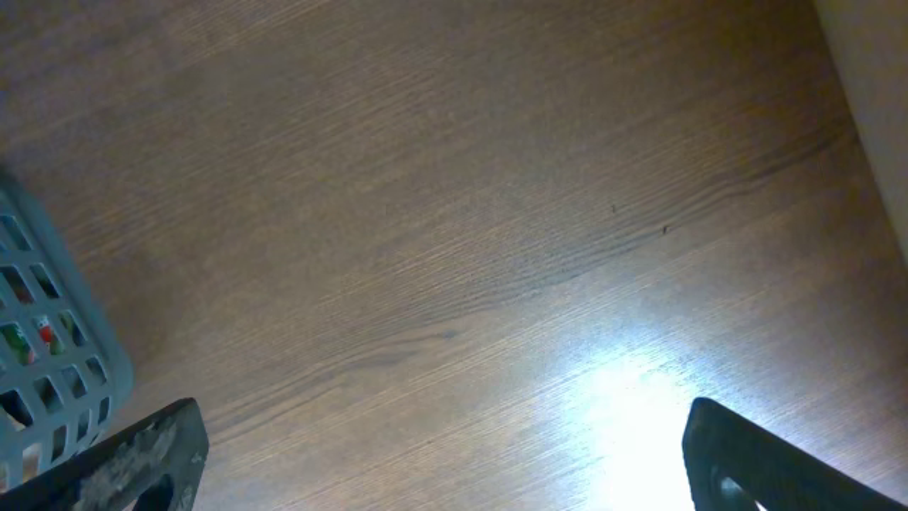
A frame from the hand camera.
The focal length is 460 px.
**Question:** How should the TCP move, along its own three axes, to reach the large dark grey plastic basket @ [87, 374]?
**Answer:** left 24.2 centimeters, down 12.7 centimeters and forward 16.9 centimeters

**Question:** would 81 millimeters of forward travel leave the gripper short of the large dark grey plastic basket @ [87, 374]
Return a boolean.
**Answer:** true

